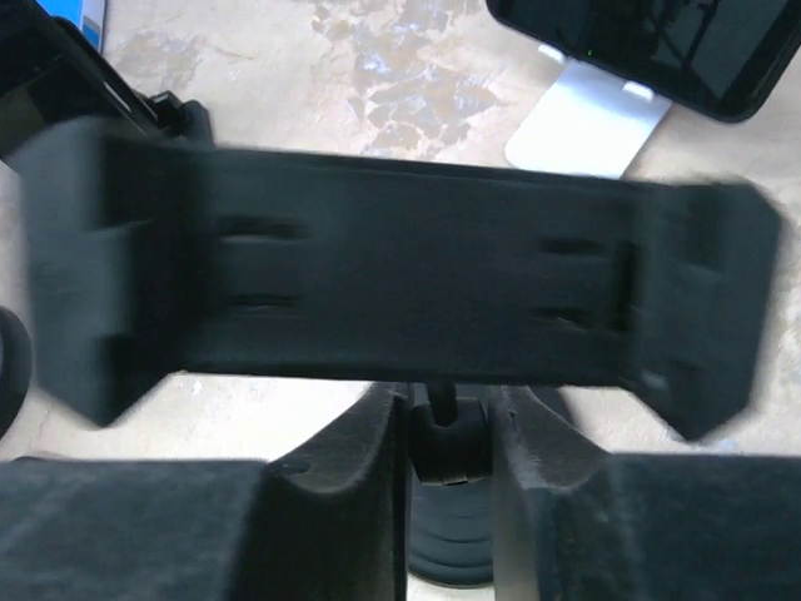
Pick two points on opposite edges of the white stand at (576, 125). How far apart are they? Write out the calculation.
Real size ~ 6.6 cm
Edges: (534, 108), (638, 151)
Size in the image = sqrt((638 - 534)**2 + (151 - 108)**2) = 113 px
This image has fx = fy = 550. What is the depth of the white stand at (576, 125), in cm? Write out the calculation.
Distance from the camera = focal length * real size / size in the image = 550 * 6.6 / 113 = 32.1 cm
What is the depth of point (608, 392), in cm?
26.8
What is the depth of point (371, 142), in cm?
34.2
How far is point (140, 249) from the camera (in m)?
0.06
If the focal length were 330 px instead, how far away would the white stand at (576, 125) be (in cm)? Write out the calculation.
Distance from the camera = focal length * real size / size in the image = 330 * 6.6 / 113 = 19.3 cm
